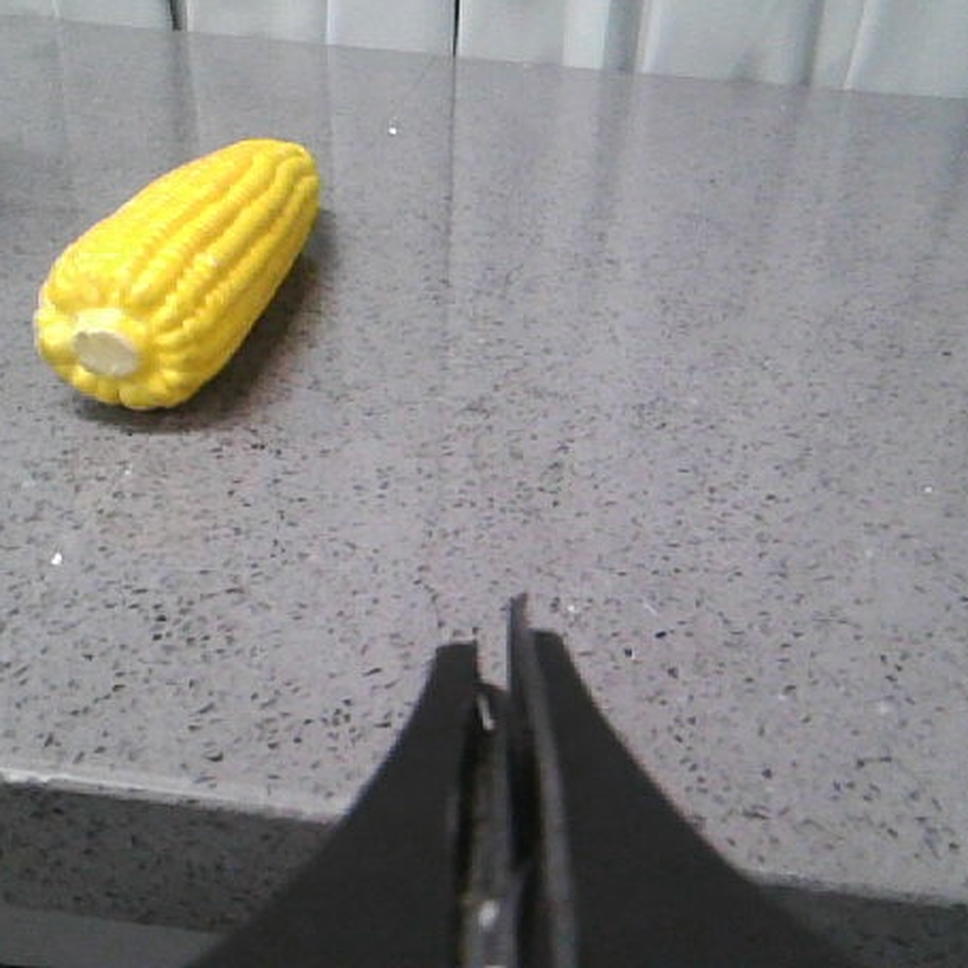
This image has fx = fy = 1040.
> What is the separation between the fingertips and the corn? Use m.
about 0.188 metres
